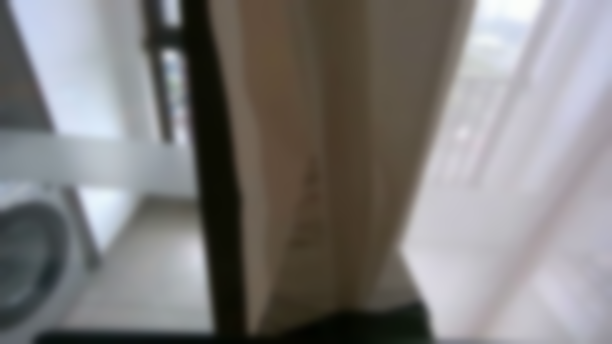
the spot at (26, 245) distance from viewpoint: 1.2 m
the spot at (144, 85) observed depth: 1.8 m
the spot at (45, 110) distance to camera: 1.2 m
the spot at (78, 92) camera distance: 1.4 m
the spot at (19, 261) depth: 1.2 m
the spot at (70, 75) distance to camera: 1.4 m
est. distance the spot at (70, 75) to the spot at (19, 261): 0.8 m
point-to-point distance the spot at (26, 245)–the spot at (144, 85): 1.0 m
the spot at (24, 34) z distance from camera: 1.1 m
